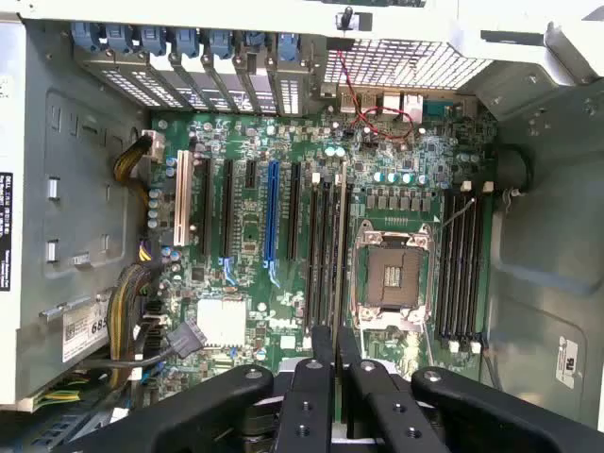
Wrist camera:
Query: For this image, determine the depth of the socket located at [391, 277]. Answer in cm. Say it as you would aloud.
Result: thirty-five centimetres
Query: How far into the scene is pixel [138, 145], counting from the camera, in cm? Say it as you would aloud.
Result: twenty-eight centimetres
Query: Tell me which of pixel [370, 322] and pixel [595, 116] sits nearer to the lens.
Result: pixel [595, 116]
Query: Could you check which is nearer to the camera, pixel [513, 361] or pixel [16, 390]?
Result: pixel [16, 390]
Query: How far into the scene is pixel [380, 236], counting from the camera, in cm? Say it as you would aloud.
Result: thirty-four centimetres
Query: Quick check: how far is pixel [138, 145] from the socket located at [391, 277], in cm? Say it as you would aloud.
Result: twenty-four centimetres
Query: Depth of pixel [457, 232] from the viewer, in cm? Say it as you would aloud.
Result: thirty-five centimetres
